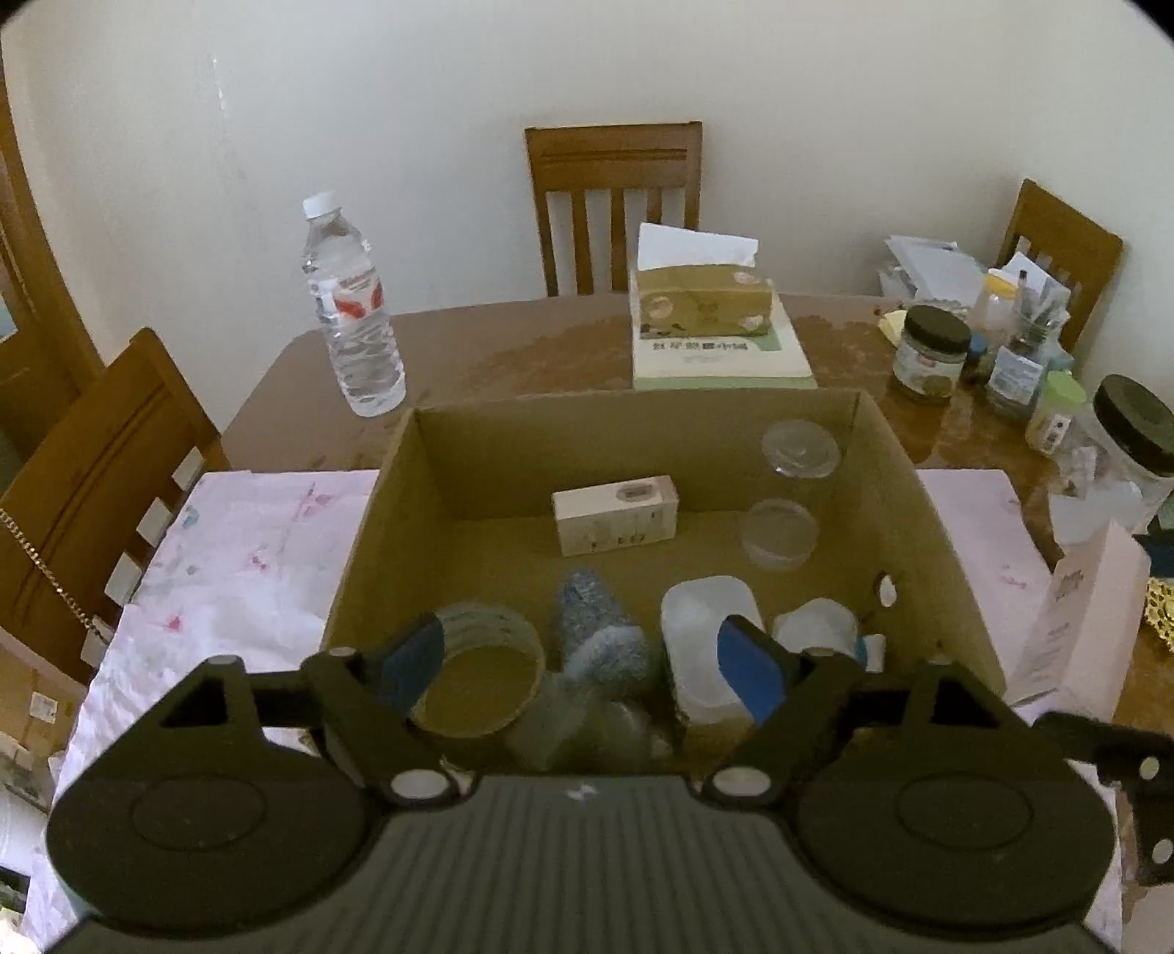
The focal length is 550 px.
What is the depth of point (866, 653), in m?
0.25
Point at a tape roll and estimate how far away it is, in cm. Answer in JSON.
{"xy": [478, 674], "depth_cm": 30.8}
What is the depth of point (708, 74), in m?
0.89
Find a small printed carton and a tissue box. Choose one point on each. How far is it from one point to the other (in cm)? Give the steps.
Small printed carton: at (614, 511), depth ≈ 34.2 cm
Tissue box: at (700, 301), depth ≈ 48.5 cm
Offset in the image plane ≈ 21.4 cm
Depth offset = 48.5 - 34.2 = 14.3 cm
Distance = √(offset in the image plane² + depth offset²) = √(21.4² + 14.3²) = 25.7 cm
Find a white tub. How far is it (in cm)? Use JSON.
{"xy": [704, 624], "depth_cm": 23.5}
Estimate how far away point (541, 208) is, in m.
1.11
